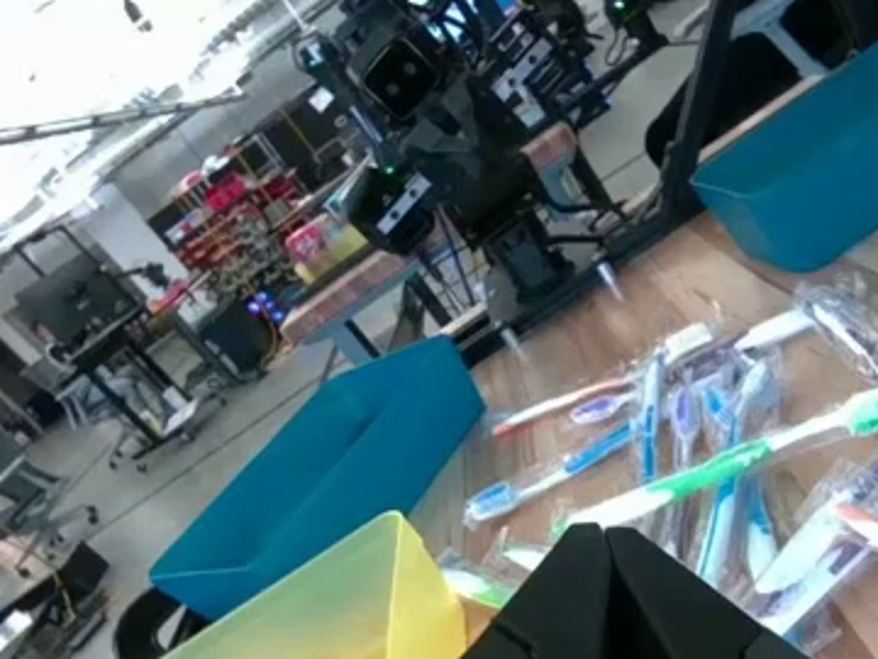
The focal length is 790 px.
**For alignment with the yellow bin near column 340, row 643, what lateral step should the arm take? (Unit: centimetres)**
13.4 centimetres left

**Would you say the green toothbrush near column 876, row 406 is left or right of the gripper?**
Right

**Robot self-check: advance 50 centimetres in gripper direction; still short of the green toothbrush near column 876, row 406?**
No

